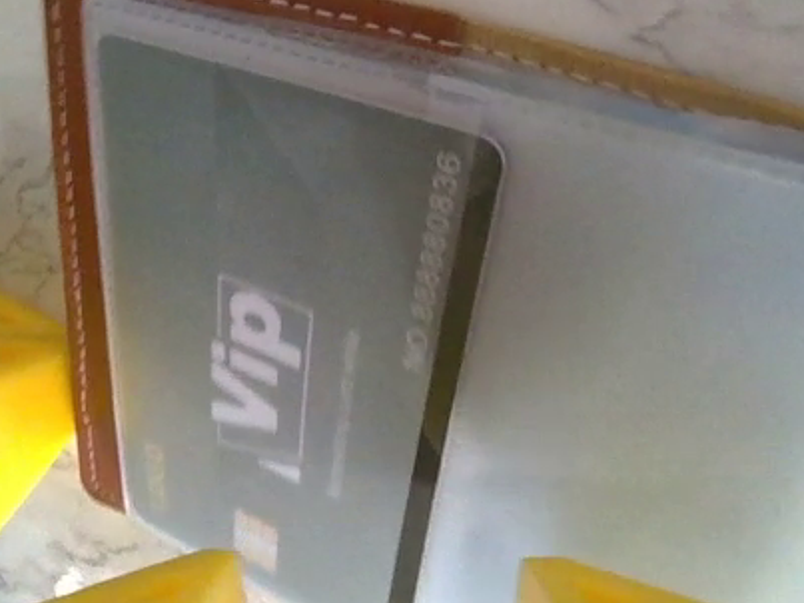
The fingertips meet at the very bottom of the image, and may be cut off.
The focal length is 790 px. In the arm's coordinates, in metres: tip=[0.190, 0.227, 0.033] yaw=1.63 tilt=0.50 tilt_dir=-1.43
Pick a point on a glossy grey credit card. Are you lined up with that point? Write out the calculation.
Glossy grey credit card: at (294, 232)
Spot straight below the gripper: (436, 514)
Error right in the picture ≈ -0.020 m
Error up in the picture ≈ 0.037 m
Picture right, in the arm's axes = (cos(yaw), sin(yaw)) = (cos(1.63), sin(1.63)) = (-0.059, 0.998)
Picture up, in the arm's axes = (-sin(yaw), cos(yaw)) = (-0.998, -0.059)
Move = error right × picture right + error up × picture up = -0.020 × (-0.059, 0.998) + 0.037 × (-0.998, -0.059) = (-0.036, -0.022) m
New position = tip + move = (0.190, 0.227) + (-0.036, -0.022) = (0.154, 0.205) m
Distance to move = √((-0.036)² + (-0.022)²) = 0.042 m
Lined up (within 0.02 m)? 0.042 ≥ 0.02, so no
